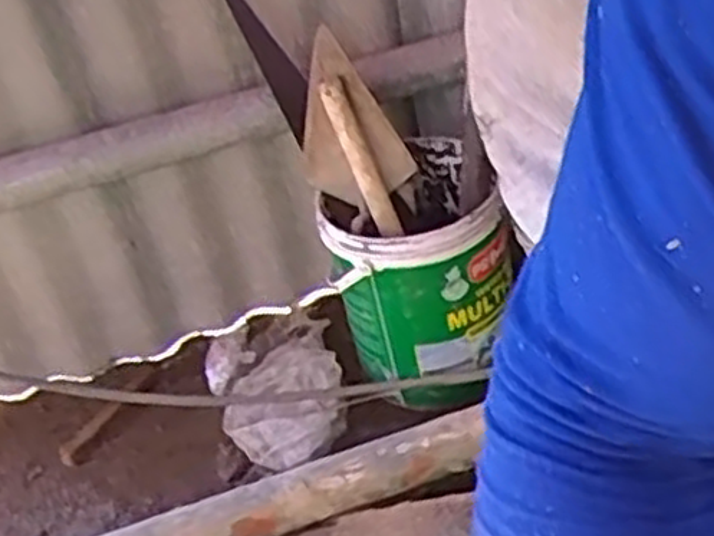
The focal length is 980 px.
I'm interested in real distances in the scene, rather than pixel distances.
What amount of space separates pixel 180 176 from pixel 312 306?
232mm

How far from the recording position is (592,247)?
0.996 ft

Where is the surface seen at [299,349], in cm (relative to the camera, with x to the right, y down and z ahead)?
(-5.3, 7.7, 92.2)

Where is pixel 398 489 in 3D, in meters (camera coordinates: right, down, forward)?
(0.035, 0.183, 0.811)

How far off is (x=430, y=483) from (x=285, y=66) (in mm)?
381

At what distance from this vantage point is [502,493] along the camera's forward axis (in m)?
0.363

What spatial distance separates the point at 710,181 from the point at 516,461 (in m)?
0.143

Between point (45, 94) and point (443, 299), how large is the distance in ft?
1.256

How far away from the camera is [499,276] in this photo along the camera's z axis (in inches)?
34.69

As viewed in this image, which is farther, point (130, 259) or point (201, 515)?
point (130, 259)

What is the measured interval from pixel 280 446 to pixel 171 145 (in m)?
0.281

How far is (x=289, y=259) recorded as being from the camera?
3.443 ft

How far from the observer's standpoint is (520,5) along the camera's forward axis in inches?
17.92

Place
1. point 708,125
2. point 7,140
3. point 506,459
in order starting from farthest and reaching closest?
1. point 7,140
2. point 506,459
3. point 708,125

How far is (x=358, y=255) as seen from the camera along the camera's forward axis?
0.834 metres

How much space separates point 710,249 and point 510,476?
130 mm

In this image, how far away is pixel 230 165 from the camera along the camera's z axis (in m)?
0.916

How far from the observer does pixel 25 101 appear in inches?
33.49

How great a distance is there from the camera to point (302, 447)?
2.873 ft

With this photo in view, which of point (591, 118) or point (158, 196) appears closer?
point (591, 118)

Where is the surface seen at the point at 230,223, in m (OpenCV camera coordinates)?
(-0.124, -0.044, 0.975)

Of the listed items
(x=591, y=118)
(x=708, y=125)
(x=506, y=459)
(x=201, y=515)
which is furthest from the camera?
(x=201, y=515)

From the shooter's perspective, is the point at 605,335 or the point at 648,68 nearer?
the point at 648,68
